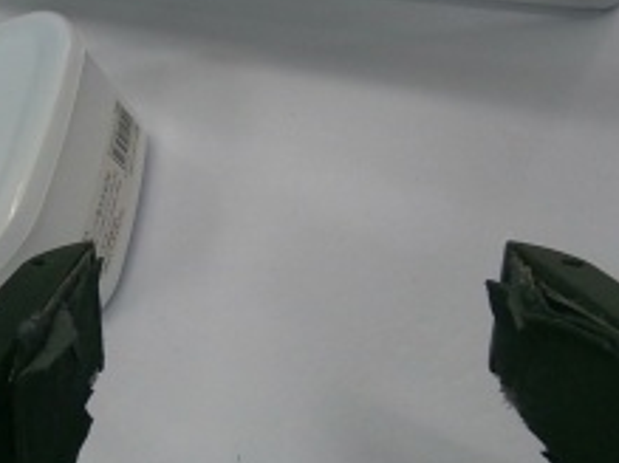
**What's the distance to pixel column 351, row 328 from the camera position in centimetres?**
19.3 cm

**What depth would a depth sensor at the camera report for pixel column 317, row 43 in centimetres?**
25.7 cm

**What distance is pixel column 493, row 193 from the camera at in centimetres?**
20.0 cm

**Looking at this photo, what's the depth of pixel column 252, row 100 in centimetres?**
25.4 cm

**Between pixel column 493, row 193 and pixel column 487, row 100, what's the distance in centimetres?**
3.7 cm

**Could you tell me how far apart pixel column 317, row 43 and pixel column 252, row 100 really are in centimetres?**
3.5 cm

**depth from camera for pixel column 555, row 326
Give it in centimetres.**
8.5 cm

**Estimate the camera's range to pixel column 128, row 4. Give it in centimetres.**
31.6 cm

